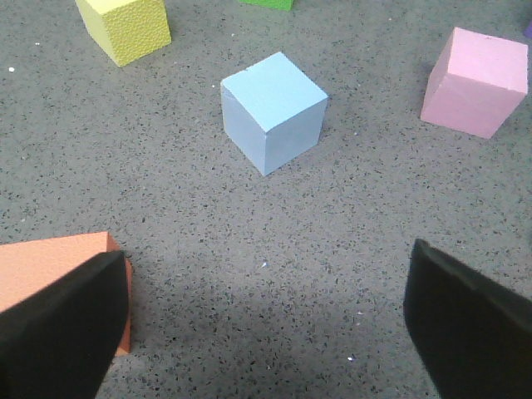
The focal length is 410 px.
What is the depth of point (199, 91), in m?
0.39
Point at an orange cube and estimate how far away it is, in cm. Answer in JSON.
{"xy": [50, 269], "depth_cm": 22.8}
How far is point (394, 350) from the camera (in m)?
0.27
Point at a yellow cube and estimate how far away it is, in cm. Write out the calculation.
Pixel: (125, 28)
Edges: (89, 33), (170, 33)
Apparent span = 170 - 89 = 81 px
True span ≈ 8.0 cm
Depth = focal length * true span / apparent span = 410 * 8.0 / 81 = 40.5 cm
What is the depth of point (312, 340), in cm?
27.2
